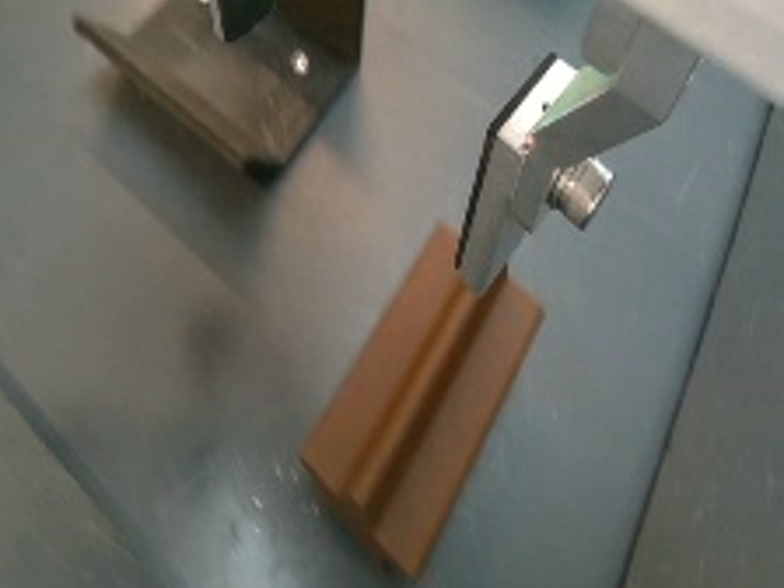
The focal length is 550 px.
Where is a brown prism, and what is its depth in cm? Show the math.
Pixel: (393, 453)
Endpoints: (354, 365), (485, 431)
Apparent size = sqrt((485 - 354)**2 + (431 - 365)**2) = 147 px
Actual size ~ 5.3 cm
Depth = focal length * actual size / apparent size = 550 * 5.3 / 147 = 19.8 cm
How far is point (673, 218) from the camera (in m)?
0.29
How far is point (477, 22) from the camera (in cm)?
34.7
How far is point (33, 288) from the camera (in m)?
0.27
